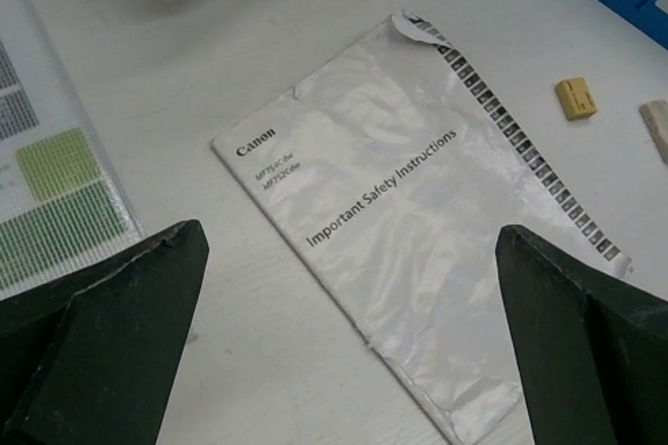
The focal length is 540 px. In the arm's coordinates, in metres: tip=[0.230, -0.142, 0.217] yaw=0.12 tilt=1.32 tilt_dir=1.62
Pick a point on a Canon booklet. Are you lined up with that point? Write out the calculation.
Canon booklet: pixel (412, 252)
Going straight down, the gripper lands at: (280, 334)
Gap right in the image ≈ 0.084 m
Gap up in the image ≈ 0.056 m
Image right, in the arm's axes = (cos(yaw), sin(yaw)) = (cos(0.12), sin(0.12)) = (0.993, 0.120)
Image up, in the arm's axes = (-sin(yaw), cos(yaw)) = (-0.120, 0.993)
Move = gap right * image right + gap up * image up = 0.084 * (0.993, 0.120) + 0.056 * (-0.120, 0.993) = (0.077, 0.066) m
Target = tip + move = (0.230, -0.142) + (0.077, 0.066) = (0.307, -0.076) m
Distance to move = sqrt(0.077^2 + 0.066^2) = 0.101 m
Lined up (within 0.02 m)? 0.101 >= 0.02, so no
